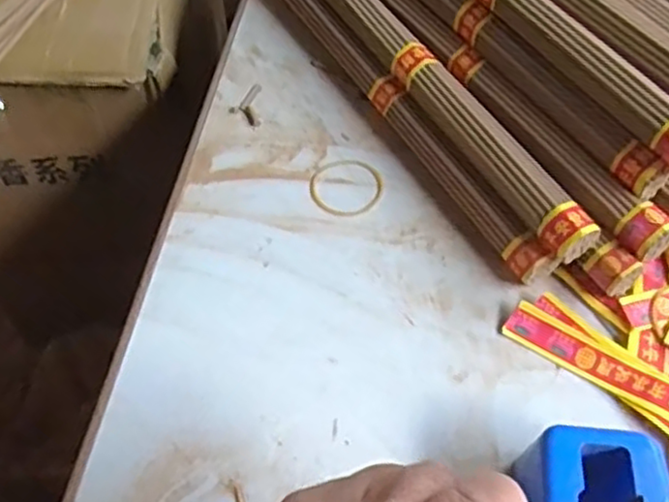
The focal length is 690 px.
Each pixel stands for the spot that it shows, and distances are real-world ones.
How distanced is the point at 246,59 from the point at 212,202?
0.419 feet

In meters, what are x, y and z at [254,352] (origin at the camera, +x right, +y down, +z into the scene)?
(-0.043, 0.054, 0.369)

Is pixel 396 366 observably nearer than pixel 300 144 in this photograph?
Yes

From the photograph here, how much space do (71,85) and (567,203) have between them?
0.399m

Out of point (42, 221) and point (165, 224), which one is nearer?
point (165, 224)

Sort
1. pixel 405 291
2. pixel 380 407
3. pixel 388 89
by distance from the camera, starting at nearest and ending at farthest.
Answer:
pixel 380 407 → pixel 405 291 → pixel 388 89

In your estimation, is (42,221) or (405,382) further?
(42,221)

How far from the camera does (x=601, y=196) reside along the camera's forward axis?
0.380 meters

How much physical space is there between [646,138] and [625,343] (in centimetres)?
11.0

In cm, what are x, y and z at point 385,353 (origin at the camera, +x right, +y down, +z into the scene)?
(2.8, 5.5, 36.8)

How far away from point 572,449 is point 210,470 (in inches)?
6.63

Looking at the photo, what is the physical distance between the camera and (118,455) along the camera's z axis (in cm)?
33.5

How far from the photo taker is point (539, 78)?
16.02 inches

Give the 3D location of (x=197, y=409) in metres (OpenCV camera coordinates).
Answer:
(-0.069, 0.081, 0.350)

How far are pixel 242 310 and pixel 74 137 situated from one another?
303 mm

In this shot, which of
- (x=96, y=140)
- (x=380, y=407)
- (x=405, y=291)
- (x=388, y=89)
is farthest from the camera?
(x=96, y=140)

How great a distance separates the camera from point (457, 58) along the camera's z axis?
0.433 m

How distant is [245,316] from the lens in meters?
0.381

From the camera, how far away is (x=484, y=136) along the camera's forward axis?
405mm

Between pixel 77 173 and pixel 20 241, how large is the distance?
0.348 feet

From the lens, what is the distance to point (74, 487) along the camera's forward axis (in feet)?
1.067

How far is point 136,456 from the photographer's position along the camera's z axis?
0.335 m

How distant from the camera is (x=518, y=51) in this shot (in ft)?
1.362
